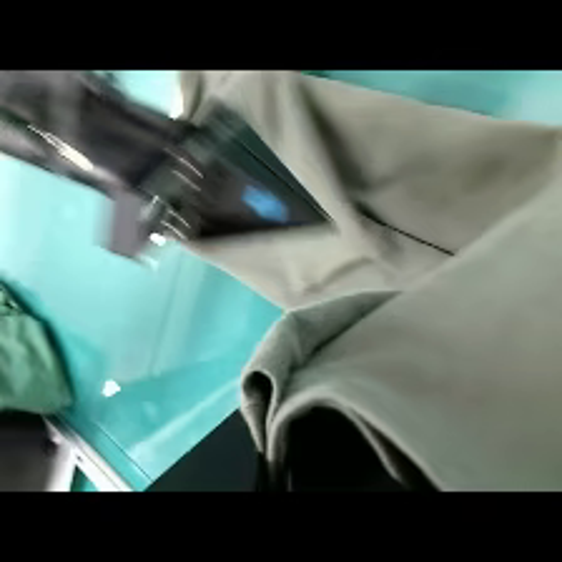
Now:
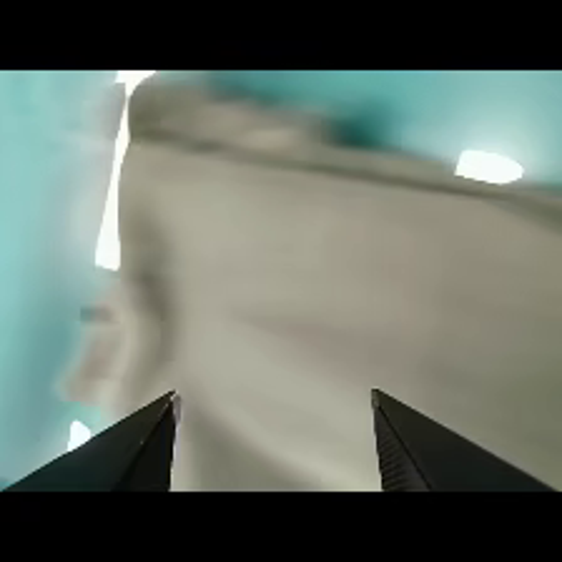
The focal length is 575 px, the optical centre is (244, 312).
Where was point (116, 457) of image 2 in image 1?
on the gripper
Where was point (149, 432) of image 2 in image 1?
on the gripper
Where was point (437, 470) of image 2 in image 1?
on the gripper
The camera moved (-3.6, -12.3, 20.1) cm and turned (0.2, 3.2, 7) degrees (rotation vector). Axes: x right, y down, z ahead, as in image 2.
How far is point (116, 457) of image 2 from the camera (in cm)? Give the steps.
In image 1: it moves with the camera, so can't triangulate
Depth: about 12.2 cm
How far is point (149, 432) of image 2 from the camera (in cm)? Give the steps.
In image 1: it moves with the camera, so can't triangulate
Depth: about 13.7 cm
